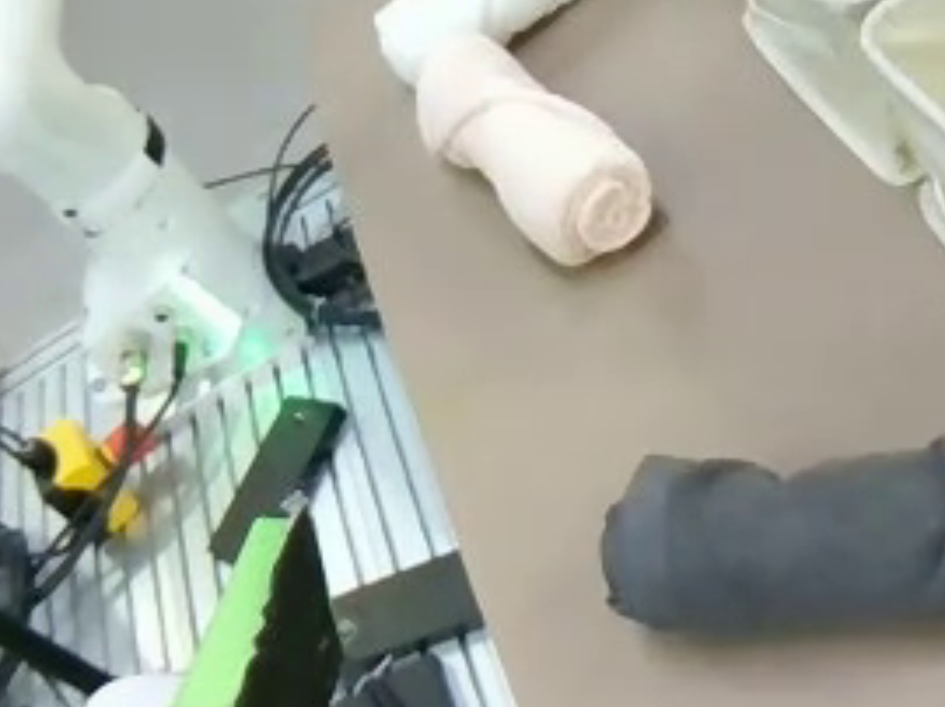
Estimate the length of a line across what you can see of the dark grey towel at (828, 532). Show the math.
Actual size ≈ 7.2 cm
Endpoints: (824, 467), (834, 628)
Apparent size = √((834 − 824)² + (628 − 467)²) = 161 px
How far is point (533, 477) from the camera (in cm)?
70.0
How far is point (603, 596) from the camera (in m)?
0.63
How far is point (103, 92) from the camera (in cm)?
98.7
